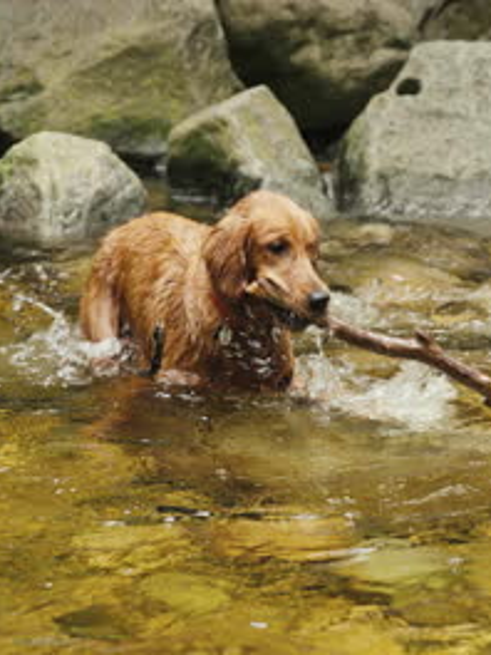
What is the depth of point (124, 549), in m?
3.438
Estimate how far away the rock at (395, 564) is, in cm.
317.8
